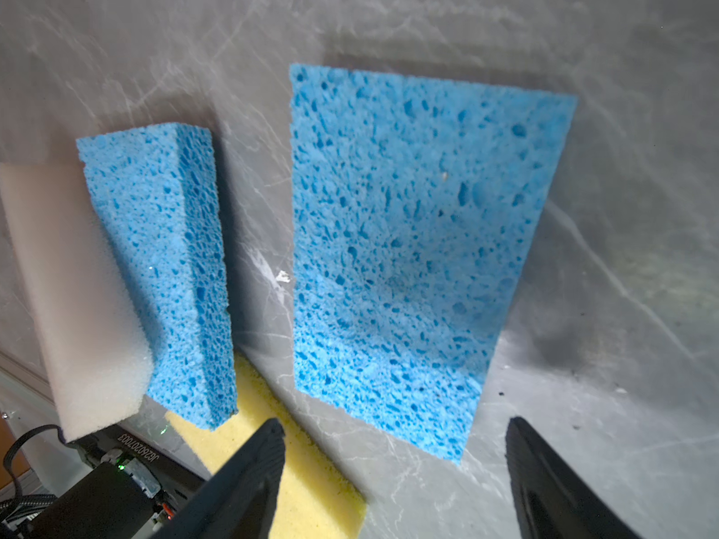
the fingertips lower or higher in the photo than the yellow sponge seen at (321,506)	Higher.
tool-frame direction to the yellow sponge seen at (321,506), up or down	Down.
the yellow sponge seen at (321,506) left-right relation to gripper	Left.
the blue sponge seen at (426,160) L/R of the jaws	Right.
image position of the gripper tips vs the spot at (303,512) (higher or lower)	Higher.
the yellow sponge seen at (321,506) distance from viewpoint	0.157 m.
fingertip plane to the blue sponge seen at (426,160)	0.024 m.
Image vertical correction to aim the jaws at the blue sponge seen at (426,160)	Up.
